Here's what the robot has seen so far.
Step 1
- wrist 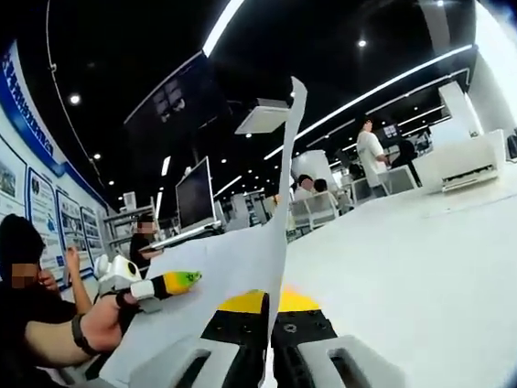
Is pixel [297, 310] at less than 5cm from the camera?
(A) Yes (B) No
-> B
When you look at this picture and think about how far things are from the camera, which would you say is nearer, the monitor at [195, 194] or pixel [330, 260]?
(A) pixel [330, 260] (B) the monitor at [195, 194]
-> A
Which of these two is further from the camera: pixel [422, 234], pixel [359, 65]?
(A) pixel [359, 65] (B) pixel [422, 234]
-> A
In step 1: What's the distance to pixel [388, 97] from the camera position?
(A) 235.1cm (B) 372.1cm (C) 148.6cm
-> B
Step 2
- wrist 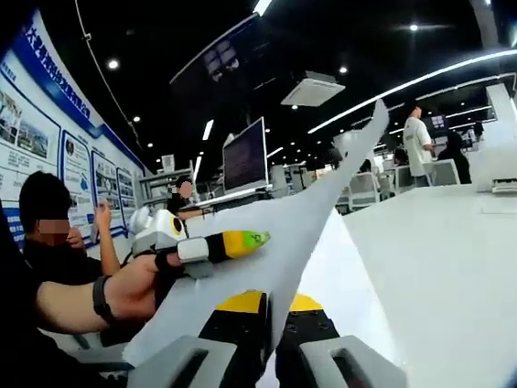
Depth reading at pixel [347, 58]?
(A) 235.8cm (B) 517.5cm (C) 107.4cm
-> A
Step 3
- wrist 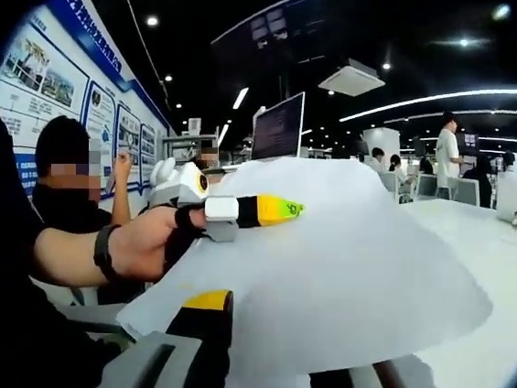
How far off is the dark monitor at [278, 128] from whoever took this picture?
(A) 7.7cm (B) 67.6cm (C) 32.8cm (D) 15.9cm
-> B
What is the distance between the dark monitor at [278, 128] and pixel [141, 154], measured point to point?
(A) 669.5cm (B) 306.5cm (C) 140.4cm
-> B
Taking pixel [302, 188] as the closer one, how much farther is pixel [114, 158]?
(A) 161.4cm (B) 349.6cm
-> A
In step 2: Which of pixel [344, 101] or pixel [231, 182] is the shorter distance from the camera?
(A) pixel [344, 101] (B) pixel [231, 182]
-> B
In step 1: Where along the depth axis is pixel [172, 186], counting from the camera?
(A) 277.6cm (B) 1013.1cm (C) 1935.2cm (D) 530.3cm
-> D
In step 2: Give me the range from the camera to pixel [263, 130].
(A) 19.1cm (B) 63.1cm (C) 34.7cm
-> B
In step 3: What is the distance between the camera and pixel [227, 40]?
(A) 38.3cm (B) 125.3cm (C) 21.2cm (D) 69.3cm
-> D
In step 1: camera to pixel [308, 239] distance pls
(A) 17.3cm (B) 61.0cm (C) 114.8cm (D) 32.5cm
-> B
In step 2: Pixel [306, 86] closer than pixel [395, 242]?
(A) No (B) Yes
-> A
